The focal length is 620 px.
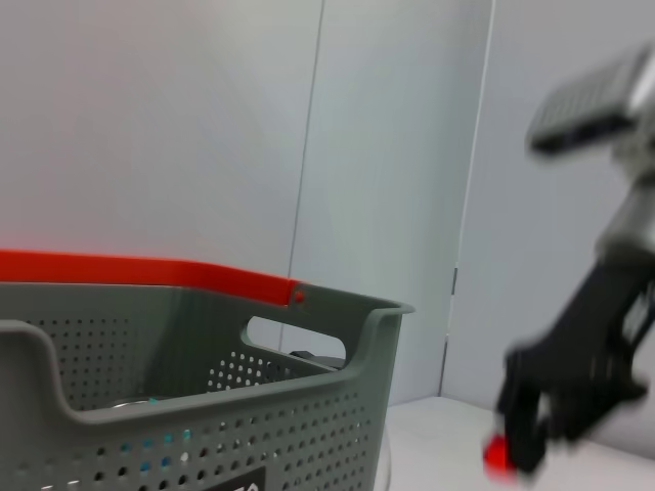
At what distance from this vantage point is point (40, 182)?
47.6 centimetres

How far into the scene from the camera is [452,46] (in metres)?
0.905

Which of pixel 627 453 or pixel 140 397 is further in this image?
pixel 627 453

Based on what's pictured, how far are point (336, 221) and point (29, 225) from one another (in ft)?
1.190

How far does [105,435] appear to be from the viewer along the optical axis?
0.245m

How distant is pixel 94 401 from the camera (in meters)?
0.520

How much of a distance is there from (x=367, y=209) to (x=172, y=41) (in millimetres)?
336

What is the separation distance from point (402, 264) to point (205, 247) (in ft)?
1.162

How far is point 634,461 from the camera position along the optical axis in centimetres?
78.9

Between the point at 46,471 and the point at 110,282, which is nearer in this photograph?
the point at 46,471

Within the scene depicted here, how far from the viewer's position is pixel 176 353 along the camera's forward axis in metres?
0.565

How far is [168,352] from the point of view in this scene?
564 millimetres

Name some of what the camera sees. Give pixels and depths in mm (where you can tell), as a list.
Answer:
- grey bin (205, 418): 284 mm
- red block (498, 457)

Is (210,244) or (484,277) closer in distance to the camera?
(210,244)

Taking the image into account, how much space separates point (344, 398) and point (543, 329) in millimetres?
619

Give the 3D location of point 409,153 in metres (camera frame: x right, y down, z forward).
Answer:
(0.121, -0.131, 0.852)

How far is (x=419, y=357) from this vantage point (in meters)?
0.940

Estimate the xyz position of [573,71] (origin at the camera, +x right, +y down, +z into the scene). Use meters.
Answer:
(0.363, -0.258, 0.906)
